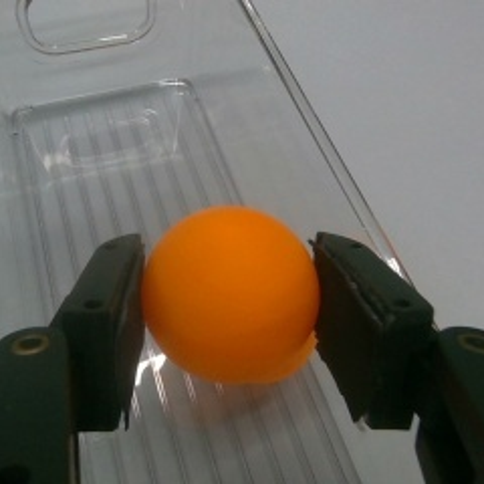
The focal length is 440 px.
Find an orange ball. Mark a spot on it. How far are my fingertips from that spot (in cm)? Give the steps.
Where the fingertips would meet: at (223, 271), depth ≈ 11.4 cm
Orange ball: at (230, 283), depth ≈ 8.8 cm
Ahead = object depth - fingertip depth = 8.8 - 11.4 = -2.6 cm
Right of the fingertips ≈ -0.1 cm
Down from the fingertips ≈ 0.1 cm
Total distance = √(ahead² + right² + down²) = √((-2.6)² + (-0.1)² + 0.1²) = 2.6 cm
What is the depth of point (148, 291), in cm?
9.6
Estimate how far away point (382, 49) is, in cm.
24.6
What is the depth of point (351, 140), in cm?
21.6
